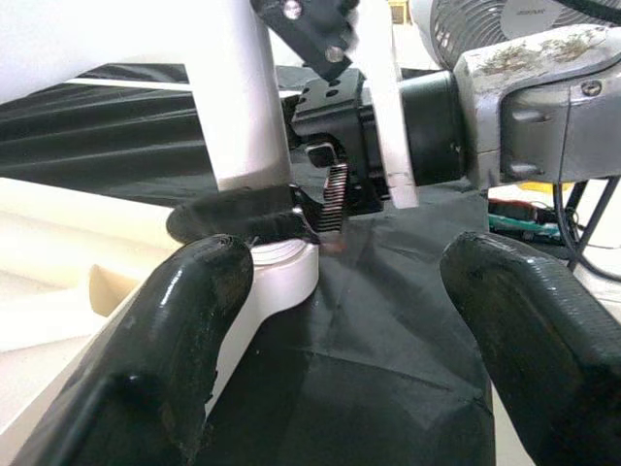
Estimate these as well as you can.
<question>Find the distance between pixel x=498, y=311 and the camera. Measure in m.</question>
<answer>Approximately 0.076 m</answer>
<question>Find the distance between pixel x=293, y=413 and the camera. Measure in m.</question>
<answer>Approximately 0.182 m</answer>
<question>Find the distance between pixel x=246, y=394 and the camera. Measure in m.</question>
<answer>Approximately 0.191 m</answer>
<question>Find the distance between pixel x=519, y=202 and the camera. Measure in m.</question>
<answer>Approximately 0.947 m</answer>
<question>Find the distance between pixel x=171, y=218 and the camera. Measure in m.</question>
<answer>Approximately 0.171 m</answer>
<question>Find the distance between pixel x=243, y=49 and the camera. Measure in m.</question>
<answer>Approximately 0.158 m</answer>
